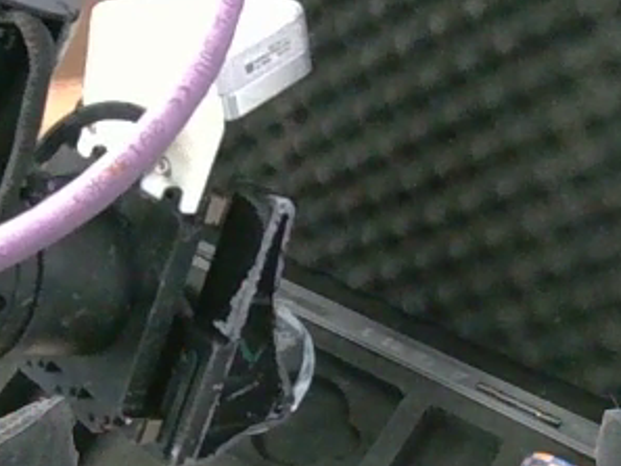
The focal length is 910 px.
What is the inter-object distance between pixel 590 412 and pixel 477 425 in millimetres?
51

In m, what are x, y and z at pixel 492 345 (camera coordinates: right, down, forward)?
(0.088, 0.055, 0.431)

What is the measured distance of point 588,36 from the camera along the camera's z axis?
0.372 metres

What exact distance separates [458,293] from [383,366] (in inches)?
2.01

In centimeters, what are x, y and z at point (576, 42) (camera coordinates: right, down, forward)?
(11.0, -7.8, 37.6)

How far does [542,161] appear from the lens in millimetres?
398

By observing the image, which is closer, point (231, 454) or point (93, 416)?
point (93, 416)

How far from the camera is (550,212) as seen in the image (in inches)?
15.80

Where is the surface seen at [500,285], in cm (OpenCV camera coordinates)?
(9.0, 2.5, 42.3)

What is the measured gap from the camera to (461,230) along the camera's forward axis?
42.9cm

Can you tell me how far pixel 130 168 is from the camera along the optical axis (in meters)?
0.181

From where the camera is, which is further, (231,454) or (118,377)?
(231,454)

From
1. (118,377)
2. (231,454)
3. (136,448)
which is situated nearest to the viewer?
(118,377)

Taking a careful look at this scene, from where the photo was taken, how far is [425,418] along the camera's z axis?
42.0 cm

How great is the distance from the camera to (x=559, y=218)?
39.9 centimetres

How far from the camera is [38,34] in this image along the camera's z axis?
215mm

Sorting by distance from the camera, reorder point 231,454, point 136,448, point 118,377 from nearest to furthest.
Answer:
point 118,377
point 231,454
point 136,448

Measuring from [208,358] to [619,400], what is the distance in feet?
0.671

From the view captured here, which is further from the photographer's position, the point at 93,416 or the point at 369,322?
the point at 369,322

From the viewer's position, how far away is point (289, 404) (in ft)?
1.249

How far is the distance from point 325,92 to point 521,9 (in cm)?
11.2

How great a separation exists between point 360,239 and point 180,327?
0.568 ft
